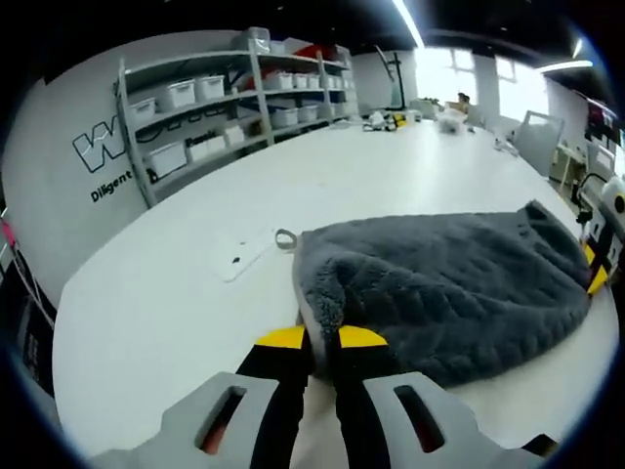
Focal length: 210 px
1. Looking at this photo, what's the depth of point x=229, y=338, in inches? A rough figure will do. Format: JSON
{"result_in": 6}
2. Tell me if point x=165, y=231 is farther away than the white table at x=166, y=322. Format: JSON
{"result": true}
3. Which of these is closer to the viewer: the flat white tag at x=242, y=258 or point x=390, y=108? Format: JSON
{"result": "flat white tag at x=242, y=258"}
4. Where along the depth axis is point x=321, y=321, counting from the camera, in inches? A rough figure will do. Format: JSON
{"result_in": 4}
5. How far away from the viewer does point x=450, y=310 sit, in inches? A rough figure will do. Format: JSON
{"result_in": 4}
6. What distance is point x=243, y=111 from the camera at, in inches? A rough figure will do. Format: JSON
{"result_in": 98}
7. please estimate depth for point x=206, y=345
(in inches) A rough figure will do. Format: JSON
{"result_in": 6}
